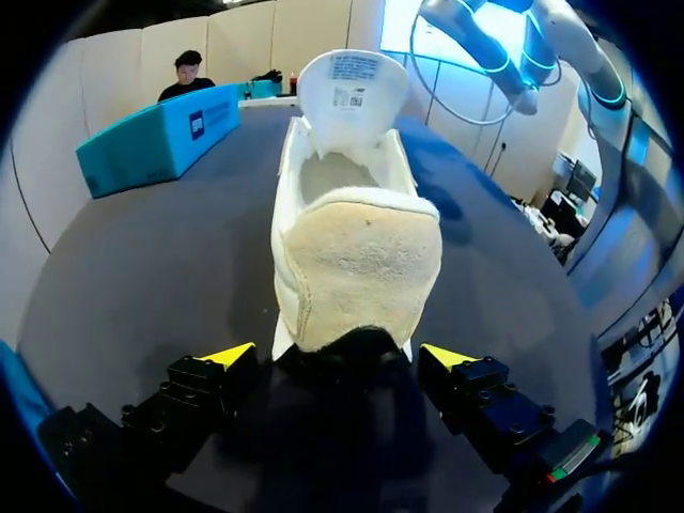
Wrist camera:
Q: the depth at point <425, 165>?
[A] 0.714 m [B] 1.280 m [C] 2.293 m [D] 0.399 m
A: D
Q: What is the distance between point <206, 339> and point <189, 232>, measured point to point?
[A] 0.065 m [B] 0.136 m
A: B
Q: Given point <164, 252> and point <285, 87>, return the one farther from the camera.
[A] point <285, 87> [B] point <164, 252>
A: A
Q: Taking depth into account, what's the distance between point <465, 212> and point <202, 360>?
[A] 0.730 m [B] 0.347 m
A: B
